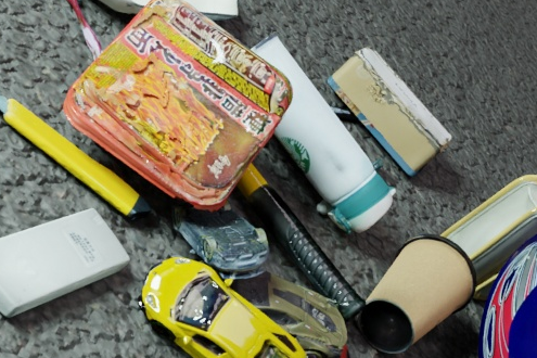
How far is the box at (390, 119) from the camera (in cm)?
127.7
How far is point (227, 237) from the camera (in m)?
0.847
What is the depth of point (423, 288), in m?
0.972
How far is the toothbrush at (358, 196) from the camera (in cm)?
114.2
